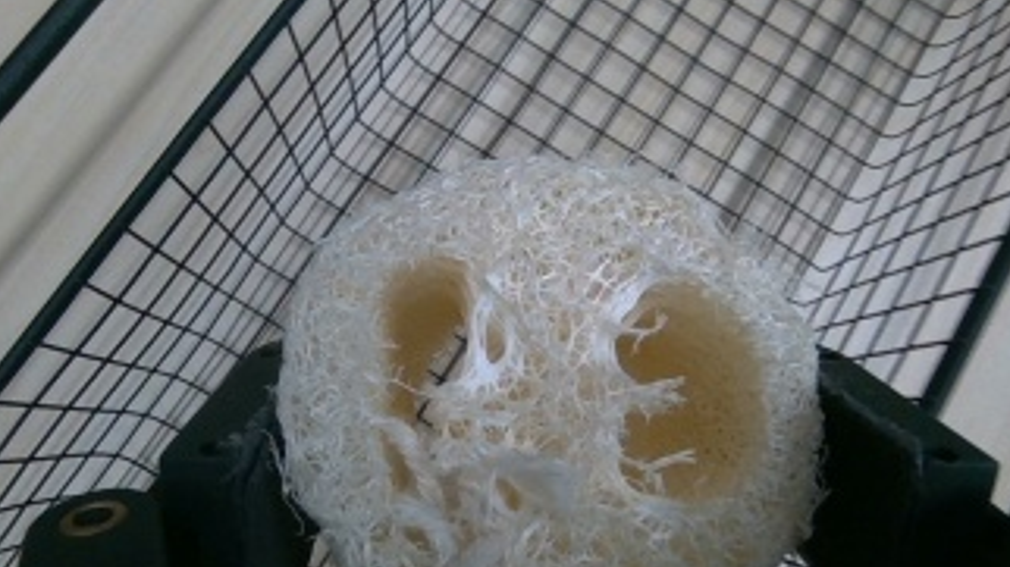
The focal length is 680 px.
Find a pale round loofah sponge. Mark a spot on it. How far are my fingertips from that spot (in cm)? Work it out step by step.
Where the fingertips would meet: at (538, 380), depth ≈ 11.4 cm
Pale round loofah sponge: at (559, 499), depth ≈ 7.2 cm
Ahead = object depth − fingertip depth = 7.2 − 11.4 = -4.2 cm
Right of the fingertips ≈ -0.1 cm
Down from the fingertips ≈ 1.0 cm
Straight-line distance = √(ahead² + right² + down²) = √((-4.2)² + (-0.1)² + 1.0²) = 4.3 cm
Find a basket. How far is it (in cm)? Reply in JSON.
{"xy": [861, 95], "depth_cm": 22.4}
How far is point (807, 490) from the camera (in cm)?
7.9
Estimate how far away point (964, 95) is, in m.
0.23
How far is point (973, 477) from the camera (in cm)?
6.6
